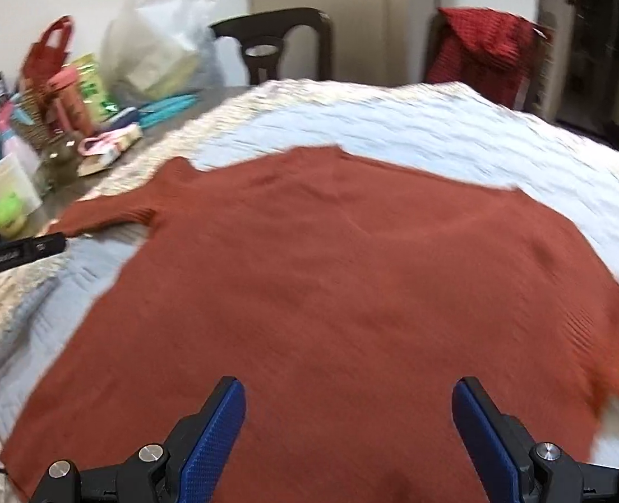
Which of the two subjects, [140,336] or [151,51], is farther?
[151,51]

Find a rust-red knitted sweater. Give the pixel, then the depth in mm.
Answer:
(349, 276), 219 mm

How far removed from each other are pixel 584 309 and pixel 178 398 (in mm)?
253

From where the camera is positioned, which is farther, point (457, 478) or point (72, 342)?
point (72, 342)

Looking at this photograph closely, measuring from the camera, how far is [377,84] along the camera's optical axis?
42.08 inches

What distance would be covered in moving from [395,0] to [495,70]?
1.260 ft

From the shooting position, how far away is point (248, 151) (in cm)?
40.2

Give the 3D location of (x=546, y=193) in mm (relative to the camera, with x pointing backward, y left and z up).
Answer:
(-286, -236, 67)

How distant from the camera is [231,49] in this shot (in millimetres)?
883

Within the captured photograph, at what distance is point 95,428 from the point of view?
15.2 centimetres

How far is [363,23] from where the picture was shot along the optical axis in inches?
37.53

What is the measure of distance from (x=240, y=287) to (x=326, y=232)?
0.076m

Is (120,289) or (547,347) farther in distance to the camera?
(120,289)

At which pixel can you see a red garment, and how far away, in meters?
(484, 52), 0.756 meters

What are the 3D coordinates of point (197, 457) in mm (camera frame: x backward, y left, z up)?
(-71, 29, -49)

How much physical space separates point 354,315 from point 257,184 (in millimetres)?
177

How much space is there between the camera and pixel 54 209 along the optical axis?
0.421m

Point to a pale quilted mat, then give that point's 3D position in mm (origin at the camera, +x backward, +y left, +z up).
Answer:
(405, 130), at (-402, -116, 154)

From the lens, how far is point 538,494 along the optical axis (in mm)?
49

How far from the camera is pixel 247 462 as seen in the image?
0.135 metres
